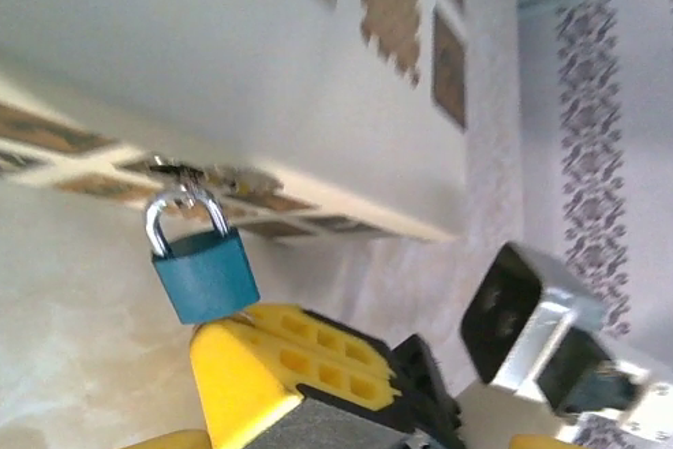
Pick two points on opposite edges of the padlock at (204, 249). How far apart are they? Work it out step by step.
Real size ≈ 2.5 cm
Endpoints: (157, 272), (238, 234)
Apparent size = sqrt((238 - 157)^2 + (272 - 234)^2) = 89 px
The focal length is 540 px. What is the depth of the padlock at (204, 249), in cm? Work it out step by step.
Depth = focal length * real size / apparent size = 540 * 2.5 / 89 = 15.2 cm
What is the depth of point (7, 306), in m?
0.150
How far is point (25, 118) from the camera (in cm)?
9.7
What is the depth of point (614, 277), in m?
0.659
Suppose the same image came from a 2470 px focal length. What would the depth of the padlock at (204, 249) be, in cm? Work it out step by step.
Depth = focal length * real size / apparent size = 2470 * 2.5 / 89 = 69.4 cm
